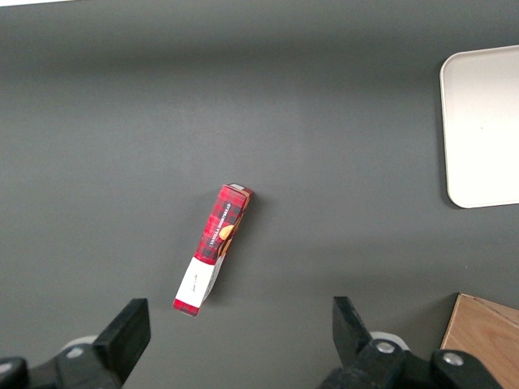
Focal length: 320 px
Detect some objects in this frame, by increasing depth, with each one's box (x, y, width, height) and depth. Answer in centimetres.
wooden block: [441, 294, 78, 95], 47.6 cm
red cookie box: [173, 184, 80, 133], 47.6 cm
white tray: [440, 45, 79, 163], 53.3 cm

